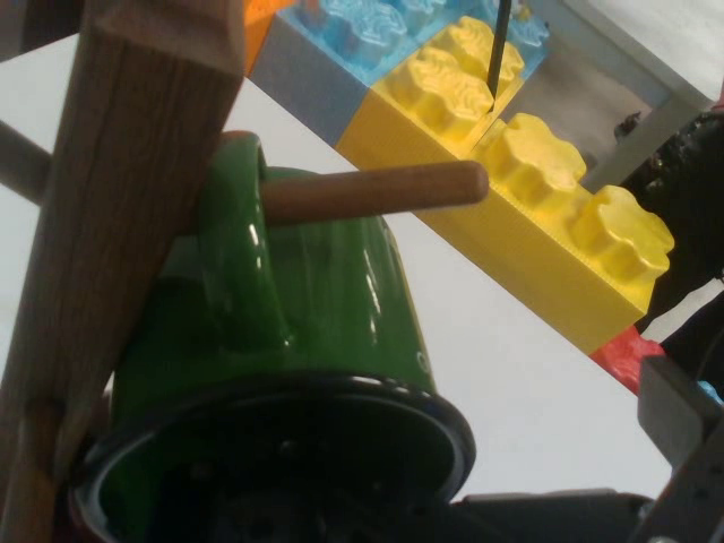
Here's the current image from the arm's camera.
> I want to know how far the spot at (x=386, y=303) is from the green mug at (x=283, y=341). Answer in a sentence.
Between the spot at (x=386, y=303) and the green mug at (x=283, y=341), the distance is 2.6 cm.
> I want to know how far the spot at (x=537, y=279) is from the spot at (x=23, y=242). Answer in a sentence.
Between the spot at (x=537, y=279) and the spot at (x=23, y=242), the distance is 65.6 cm.
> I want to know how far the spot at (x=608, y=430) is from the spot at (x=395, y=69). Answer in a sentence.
Between the spot at (x=608, y=430) and the spot at (x=395, y=69), the distance is 55.4 cm.
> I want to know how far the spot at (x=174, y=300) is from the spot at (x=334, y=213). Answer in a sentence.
Between the spot at (x=174, y=300) and the spot at (x=334, y=213), the distance is 3.9 cm.
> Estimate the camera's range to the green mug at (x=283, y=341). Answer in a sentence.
In this image, the depth of the green mug at (x=283, y=341) is roughly 12.4 cm.
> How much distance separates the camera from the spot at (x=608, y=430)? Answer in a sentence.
From the lens, the spot at (x=608, y=430) is about 56.1 cm away.
